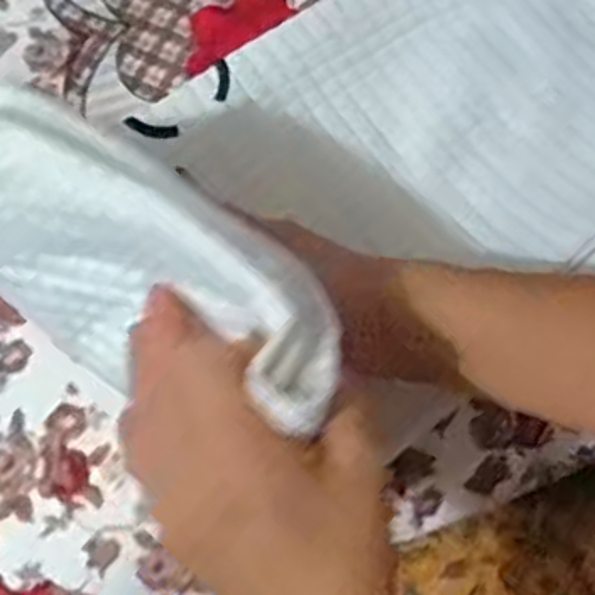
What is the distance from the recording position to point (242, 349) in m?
0.352

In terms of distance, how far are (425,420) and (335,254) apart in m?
0.104

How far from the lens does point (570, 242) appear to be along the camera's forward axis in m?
0.476

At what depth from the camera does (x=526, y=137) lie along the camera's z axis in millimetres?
500

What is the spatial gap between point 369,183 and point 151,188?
171 mm

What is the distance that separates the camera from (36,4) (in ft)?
1.878

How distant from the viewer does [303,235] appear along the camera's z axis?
43.0 cm

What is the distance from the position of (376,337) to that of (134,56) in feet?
0.787

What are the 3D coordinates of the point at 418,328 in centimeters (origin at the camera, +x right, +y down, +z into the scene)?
(5.3, 1.3, 42.0)

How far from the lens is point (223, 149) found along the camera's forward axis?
51.3 centimetres

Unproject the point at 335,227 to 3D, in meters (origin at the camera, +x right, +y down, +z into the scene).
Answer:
(0.020, -0.038, 0.508)

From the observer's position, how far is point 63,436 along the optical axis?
1.635 feet

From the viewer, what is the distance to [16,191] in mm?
379

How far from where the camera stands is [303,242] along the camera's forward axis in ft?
1.406

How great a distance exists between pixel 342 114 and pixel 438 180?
6.7 cm

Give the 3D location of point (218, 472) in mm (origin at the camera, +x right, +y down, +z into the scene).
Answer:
(-24, 56, 336)
